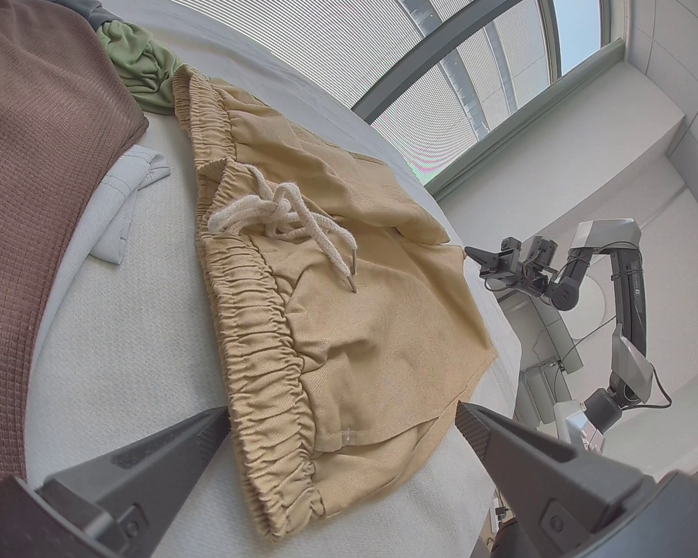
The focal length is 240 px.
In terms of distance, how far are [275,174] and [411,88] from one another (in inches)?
62.79

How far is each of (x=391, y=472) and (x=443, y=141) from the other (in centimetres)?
213.9

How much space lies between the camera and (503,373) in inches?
18.68

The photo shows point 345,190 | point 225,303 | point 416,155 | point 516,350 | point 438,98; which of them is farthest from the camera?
point 416,155

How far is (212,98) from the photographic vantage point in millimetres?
138

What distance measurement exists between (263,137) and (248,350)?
0.148 meters

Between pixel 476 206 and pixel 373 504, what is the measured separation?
2.309 m

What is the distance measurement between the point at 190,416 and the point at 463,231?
2.308m

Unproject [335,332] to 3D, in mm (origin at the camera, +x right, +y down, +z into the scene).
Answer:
(-7, 28, 124)

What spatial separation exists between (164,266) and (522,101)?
8.326 feet

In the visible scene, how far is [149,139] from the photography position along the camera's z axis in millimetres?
125

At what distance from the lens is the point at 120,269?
0.081 meters

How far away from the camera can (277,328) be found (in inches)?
4.00

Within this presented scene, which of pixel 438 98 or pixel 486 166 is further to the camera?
pixel 486 166

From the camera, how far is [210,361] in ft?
0.307

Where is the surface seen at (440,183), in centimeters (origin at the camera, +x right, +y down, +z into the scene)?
(83.6, -87.1, 204.4)

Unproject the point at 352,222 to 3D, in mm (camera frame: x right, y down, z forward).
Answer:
(4, -51, 214)

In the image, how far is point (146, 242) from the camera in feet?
0.319

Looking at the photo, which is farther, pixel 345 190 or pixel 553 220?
pixel 553 220

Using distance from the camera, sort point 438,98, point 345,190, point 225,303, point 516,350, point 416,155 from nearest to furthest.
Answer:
point 225,303 < point 345,190 < point 516,350 < point 438,98 < point 416,155

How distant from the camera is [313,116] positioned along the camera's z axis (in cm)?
44.2

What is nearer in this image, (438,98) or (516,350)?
(516,350)

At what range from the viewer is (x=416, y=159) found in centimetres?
181.4
